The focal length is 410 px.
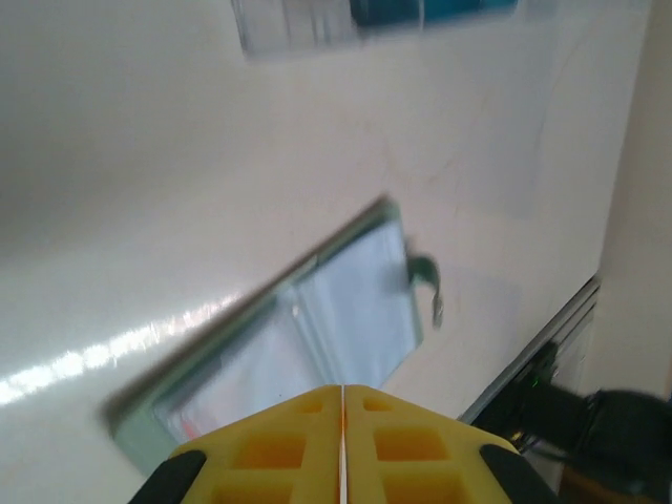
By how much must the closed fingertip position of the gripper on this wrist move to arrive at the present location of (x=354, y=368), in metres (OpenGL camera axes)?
(0.008, -0.031, -0.138)

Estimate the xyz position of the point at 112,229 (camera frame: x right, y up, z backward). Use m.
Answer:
(-0.069, 0.007, -0.126)

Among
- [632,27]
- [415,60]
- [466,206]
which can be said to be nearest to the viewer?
[415,60]

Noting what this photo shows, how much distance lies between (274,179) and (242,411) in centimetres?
10.1

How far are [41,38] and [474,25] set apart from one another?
221mm

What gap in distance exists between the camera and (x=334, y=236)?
0.645ft

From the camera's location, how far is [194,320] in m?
0.153

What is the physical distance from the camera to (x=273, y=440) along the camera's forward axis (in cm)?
7.1

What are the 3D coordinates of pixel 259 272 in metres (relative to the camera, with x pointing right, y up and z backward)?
(-0.031, -0.009, -0.170)

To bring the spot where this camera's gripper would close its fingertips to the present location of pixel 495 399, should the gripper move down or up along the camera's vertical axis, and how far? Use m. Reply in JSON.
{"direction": "down", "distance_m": 0.115}

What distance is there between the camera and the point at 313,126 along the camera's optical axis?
172 millimetres

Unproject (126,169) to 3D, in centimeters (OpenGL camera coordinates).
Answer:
(-6.4, 2.5, -12.5)

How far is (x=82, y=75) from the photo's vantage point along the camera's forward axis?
11.1cm

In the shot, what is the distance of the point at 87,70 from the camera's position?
0.367ft

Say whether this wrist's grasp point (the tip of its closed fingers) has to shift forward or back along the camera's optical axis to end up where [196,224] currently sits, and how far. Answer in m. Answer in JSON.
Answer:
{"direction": "forward", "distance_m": 0.051}

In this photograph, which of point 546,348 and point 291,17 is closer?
point 291,17

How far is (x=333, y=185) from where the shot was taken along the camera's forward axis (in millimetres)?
188

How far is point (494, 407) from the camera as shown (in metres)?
0.416

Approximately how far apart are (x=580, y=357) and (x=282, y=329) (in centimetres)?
67.8

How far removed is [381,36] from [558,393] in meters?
0.414

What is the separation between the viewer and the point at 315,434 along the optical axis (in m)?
0.068

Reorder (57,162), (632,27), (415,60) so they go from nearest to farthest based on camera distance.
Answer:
(57,162) → (415,60) → (632,27)

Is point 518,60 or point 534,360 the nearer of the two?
point 518,60

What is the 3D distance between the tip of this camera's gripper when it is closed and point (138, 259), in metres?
0.083

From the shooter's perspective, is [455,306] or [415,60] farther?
[455,306]

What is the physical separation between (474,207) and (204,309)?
0.678 feet
